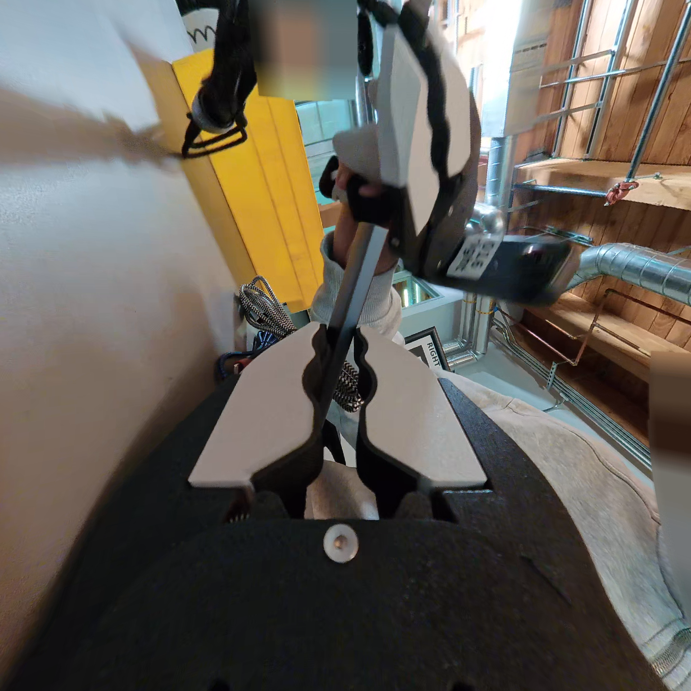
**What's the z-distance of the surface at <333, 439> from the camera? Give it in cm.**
41.7 centimetres

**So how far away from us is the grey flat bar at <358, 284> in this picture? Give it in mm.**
120 millimetres

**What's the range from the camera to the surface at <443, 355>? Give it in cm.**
106.6 centimetres

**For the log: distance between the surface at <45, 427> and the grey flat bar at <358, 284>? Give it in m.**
0.099 metres

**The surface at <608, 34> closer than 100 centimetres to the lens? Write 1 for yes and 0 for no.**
0

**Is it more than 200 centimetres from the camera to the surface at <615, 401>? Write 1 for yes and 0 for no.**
1

